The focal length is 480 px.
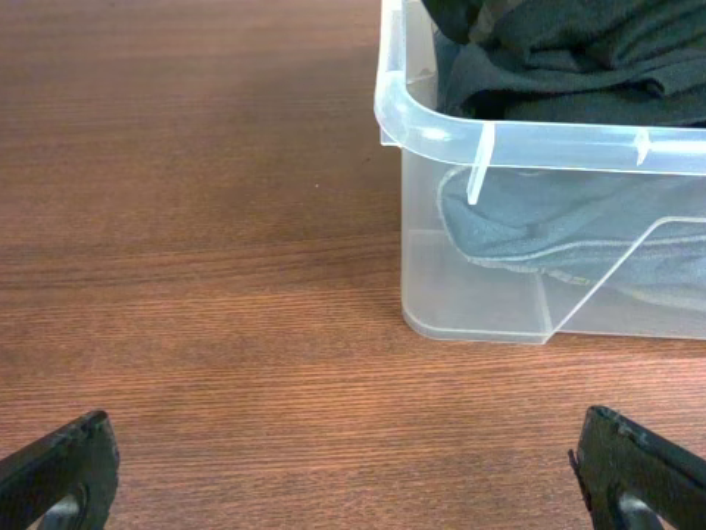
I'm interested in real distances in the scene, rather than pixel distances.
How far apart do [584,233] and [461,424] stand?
0.102 metres

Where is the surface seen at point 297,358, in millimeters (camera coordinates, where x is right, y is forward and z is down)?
(-28, 241, 47)

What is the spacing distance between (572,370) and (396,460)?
0.098m

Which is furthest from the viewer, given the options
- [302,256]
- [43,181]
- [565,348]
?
[43,181]

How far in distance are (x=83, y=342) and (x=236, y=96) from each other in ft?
0.767

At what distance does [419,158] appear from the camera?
0.143m

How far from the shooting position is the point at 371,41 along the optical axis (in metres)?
0.444

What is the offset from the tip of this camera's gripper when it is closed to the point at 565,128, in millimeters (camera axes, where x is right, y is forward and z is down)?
(60, 38, -72)

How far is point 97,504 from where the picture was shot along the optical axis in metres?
0.087

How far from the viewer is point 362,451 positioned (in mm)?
211

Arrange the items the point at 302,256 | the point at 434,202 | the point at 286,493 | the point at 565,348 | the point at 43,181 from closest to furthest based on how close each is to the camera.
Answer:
the point at 434,202 → the point at 286,493 → the point at 565,348 → the point at 302,256 → the point at 43,181

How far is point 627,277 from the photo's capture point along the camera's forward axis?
0.639 ft

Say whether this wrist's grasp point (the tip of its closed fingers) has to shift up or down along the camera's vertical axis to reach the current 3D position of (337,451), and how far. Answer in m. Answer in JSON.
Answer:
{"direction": "down", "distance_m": 0.049}

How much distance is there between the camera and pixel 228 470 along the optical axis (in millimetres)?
207

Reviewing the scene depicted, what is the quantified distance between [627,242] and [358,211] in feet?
0.538

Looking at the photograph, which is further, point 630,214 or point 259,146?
point 259,146

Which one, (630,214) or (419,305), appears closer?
(630,214)

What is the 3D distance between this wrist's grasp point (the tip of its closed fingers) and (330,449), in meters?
0.127

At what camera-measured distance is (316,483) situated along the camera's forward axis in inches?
7.99

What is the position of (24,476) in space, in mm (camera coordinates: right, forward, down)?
(-48, 68, 31)

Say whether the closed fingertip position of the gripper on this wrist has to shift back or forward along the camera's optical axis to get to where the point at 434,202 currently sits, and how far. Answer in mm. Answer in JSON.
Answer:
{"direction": "forward", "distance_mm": 65}

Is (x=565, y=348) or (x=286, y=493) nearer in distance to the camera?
(x=286, y=493)

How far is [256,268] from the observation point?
27.8 centimetres

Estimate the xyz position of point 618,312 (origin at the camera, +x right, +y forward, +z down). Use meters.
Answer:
(0.123, 0.220, 0.022)

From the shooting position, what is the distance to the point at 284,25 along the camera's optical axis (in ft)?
1.544

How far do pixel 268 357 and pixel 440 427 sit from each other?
9.0 cm

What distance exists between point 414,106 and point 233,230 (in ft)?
0.599
